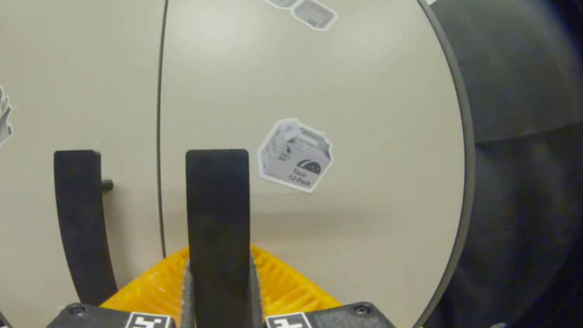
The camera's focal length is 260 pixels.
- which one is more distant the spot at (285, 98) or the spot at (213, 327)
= spot at (285, 98)
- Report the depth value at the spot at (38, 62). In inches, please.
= 3.8
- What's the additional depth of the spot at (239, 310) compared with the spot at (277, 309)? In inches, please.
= 1.0
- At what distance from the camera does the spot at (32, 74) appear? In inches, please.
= 3.8
